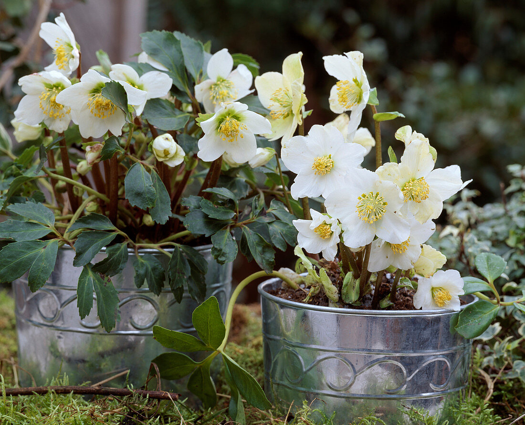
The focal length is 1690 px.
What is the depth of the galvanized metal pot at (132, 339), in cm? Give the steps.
Edge pixels: (15, 307), (227, 307)
Physical size ≈ 20.5 cm
Size in the image = 227 - 15 = 212 px
Depth = focal length * physical size / size in the image = 1690 * 20.5 / 212 = 163.4 cm
